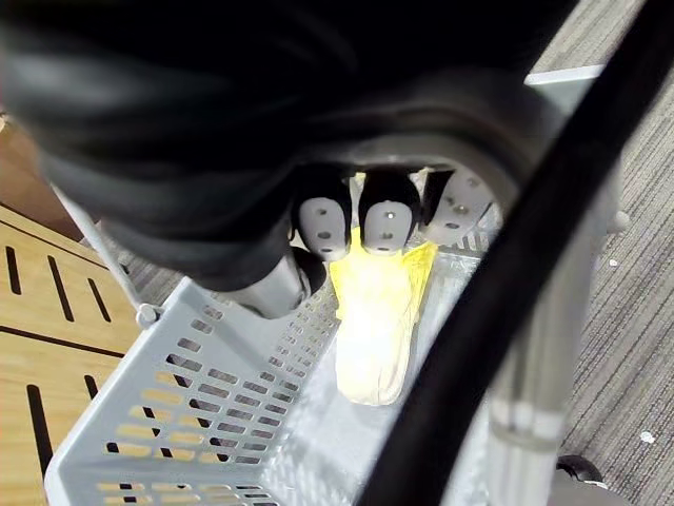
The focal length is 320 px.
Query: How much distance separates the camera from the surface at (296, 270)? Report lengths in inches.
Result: about 4.0 inches
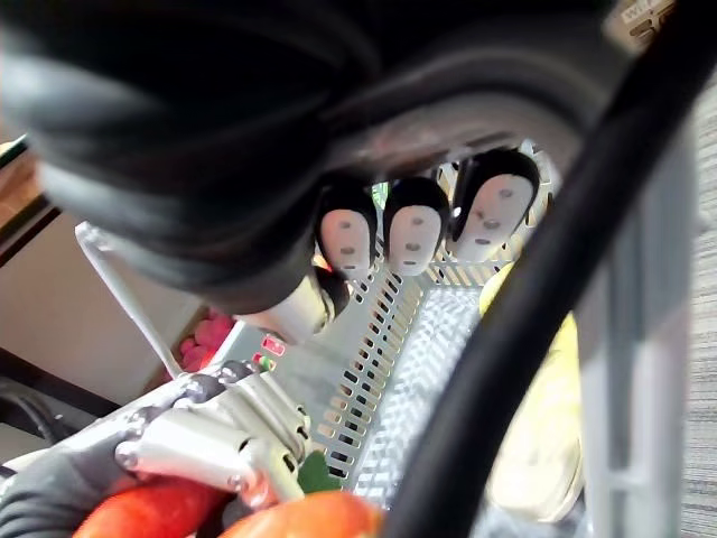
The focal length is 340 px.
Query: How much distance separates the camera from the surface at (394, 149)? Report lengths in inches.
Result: about 2.7 inches
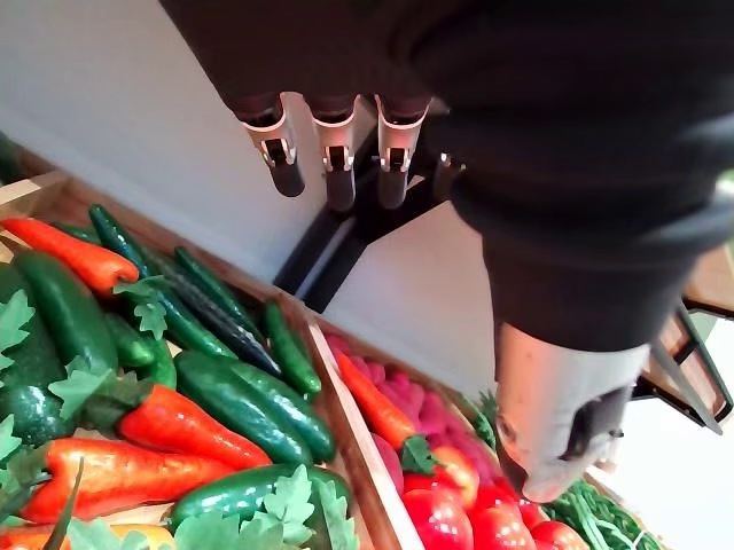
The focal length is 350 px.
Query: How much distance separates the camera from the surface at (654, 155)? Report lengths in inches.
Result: about 1.8 inches
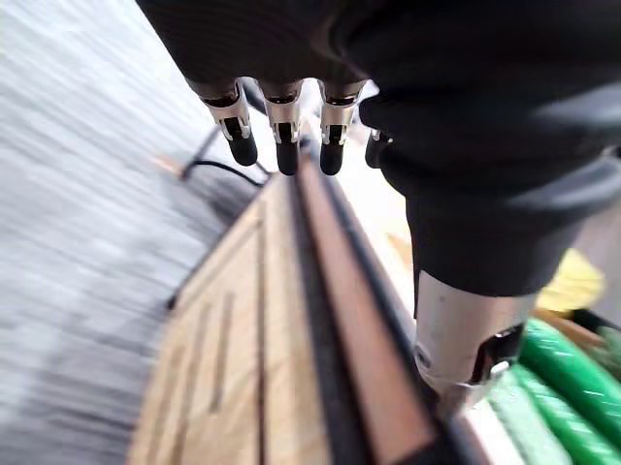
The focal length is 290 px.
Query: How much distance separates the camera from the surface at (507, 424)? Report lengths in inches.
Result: about 7.2 inches
